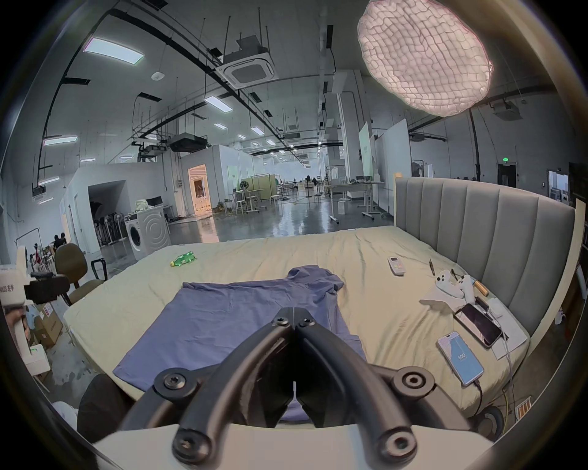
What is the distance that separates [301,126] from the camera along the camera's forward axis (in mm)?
7359

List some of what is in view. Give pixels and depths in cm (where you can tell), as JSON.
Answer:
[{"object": "white game controller", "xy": [451, 288]}, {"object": "remote", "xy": [397, 265], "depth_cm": 63.2}, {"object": "grey headboard", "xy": [477, 228]}, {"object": "shirt", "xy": [242, 322], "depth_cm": 45.8}]

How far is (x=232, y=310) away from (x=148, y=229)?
274.0 cm

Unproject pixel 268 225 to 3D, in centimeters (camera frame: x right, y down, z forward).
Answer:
(-58.9, -23.0, 392.4)

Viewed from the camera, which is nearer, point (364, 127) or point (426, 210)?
point (426, 210)

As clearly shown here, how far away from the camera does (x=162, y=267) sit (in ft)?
2.87

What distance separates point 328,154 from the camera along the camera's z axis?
7.19 meters

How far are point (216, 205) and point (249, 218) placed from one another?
122.60 inches

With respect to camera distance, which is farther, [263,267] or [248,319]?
[263,267]

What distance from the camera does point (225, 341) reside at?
15.12 inches

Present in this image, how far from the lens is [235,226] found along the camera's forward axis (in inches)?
167.40

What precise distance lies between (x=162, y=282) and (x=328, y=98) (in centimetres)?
815.6

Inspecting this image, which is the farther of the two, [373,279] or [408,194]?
[408,194]

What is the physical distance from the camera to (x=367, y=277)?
60.6 cm

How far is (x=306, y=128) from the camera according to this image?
7366mm

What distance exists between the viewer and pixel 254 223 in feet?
14.14

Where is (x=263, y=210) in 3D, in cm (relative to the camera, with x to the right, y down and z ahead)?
(-107.4, -84.4, 596.8)

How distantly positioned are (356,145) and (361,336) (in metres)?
6.42
